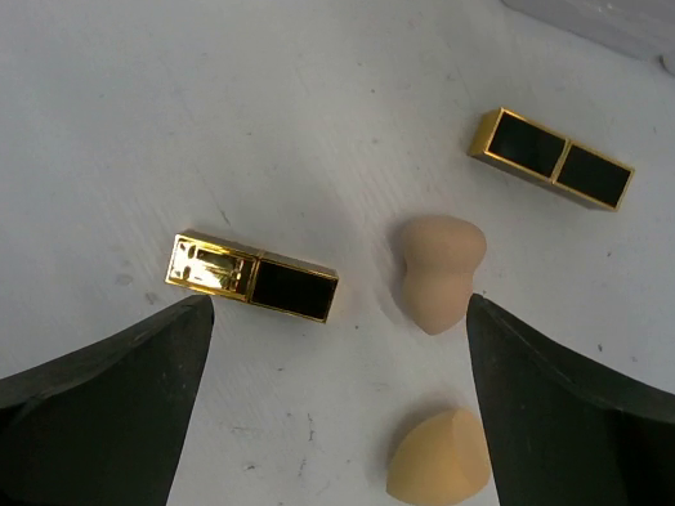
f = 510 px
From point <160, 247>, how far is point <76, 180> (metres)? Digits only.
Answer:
0.05
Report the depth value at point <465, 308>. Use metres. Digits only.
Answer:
0.23
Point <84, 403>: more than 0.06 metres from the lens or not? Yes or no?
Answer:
yes
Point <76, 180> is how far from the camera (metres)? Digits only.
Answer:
0.24
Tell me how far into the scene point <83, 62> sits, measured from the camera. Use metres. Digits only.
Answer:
0.23
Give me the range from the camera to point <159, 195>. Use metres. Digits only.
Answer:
0.24
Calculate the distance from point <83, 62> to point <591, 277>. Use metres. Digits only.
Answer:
0.27
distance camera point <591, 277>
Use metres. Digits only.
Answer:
0.26
